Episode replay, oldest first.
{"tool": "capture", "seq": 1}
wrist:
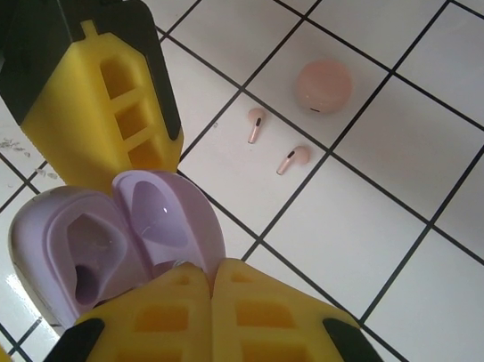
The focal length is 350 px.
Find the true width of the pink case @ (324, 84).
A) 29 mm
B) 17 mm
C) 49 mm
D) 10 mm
C
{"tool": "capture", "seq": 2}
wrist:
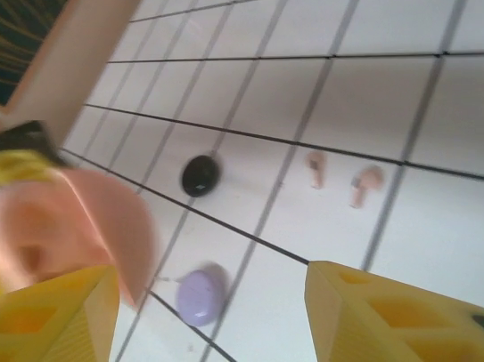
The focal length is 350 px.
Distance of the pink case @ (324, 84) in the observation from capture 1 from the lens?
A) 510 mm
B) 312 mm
B
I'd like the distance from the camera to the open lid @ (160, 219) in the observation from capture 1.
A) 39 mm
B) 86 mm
B
